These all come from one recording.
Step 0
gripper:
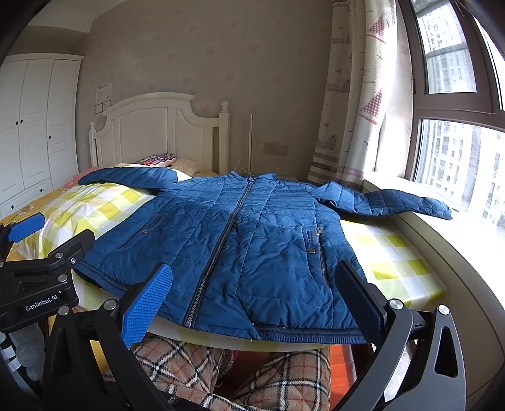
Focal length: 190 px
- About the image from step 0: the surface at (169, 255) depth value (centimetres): 28.9
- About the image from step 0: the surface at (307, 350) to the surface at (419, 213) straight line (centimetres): 44.8
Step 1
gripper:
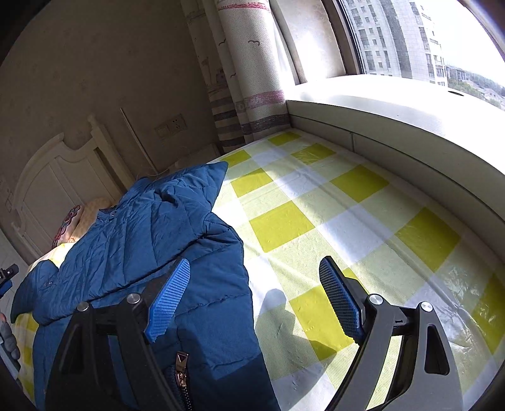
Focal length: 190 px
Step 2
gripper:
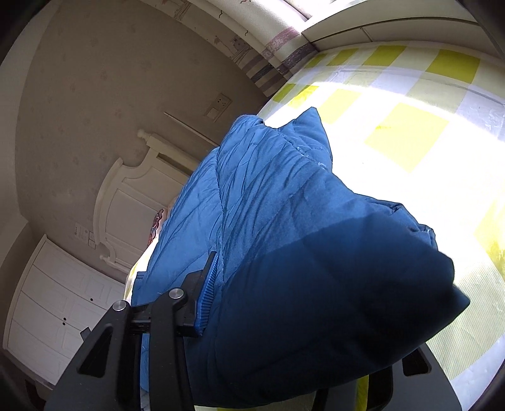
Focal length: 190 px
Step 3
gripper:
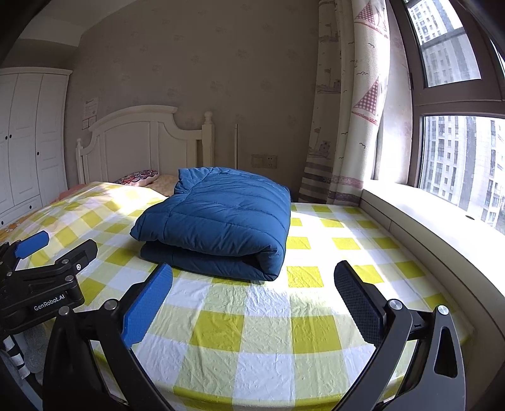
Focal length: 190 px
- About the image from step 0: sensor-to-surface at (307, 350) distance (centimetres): 29.6
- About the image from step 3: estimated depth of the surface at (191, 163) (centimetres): 131.3
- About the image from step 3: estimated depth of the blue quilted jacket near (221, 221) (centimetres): 27.4
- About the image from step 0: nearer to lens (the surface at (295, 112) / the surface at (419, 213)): surface at (419, 213)
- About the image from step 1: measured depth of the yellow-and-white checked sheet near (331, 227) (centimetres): 18.0
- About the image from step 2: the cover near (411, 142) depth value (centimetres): 9.6
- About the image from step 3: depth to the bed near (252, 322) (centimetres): 21.0
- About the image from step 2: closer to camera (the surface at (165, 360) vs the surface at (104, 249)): surface at (165, 360)
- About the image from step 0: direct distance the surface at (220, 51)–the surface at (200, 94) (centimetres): 39.6
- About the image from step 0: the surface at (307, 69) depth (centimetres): 112.5
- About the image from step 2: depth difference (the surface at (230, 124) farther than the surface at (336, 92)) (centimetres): 90.2
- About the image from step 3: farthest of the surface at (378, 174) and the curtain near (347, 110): surface at (378, 174)
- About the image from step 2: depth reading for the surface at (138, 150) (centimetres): 110.1
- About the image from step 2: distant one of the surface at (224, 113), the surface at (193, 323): surface at (224, 113)
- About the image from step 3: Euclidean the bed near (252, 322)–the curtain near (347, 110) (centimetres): 67.1
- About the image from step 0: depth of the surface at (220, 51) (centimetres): 112.9
